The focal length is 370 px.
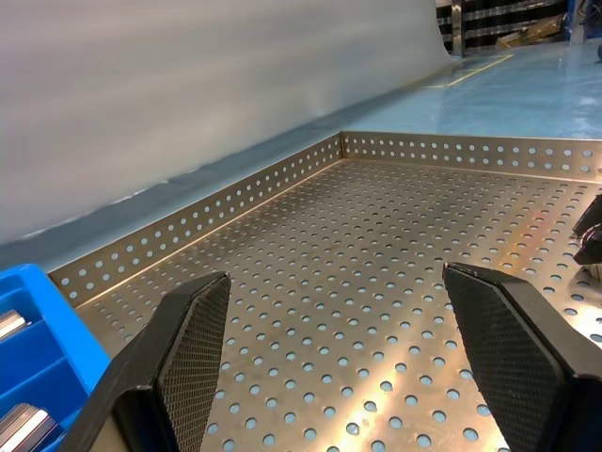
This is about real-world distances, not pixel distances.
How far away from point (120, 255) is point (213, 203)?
11.3 centimetres

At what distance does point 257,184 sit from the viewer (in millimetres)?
465

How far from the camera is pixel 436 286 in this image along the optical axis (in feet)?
0.903

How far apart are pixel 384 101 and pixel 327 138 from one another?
33.7cm

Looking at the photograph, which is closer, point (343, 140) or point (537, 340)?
point (537, 340)

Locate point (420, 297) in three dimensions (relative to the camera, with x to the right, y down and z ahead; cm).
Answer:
(8.5, 4.9, 26.6)

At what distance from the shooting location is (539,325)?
0.221 feet

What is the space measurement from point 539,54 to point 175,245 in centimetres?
113.6

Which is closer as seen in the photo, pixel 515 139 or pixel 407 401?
pixel 407 401

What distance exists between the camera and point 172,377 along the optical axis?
2.55 inches

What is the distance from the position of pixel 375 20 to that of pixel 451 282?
93.9 cm

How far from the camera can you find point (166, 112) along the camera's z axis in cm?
57.2

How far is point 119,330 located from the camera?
302mm

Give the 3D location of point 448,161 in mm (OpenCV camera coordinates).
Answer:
(180, -82, 458)

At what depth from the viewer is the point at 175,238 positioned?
39.8 cm

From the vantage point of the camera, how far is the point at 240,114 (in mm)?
669

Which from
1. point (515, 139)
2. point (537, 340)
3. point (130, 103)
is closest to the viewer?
point (537, 340)

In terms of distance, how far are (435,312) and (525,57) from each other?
1055 millimetres

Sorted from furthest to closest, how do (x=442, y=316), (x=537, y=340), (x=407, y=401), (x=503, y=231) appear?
(x=503, y=231) → (x=442, y=316) → (x=407, y=401) → (x=537, y=340)

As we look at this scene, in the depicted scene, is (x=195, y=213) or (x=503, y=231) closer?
(x=503, y=231)

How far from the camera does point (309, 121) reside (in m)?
0.802

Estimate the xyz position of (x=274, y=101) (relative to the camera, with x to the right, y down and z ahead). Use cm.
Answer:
(-5.4, -24.4, 71.5)

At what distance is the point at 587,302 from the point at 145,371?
268mm
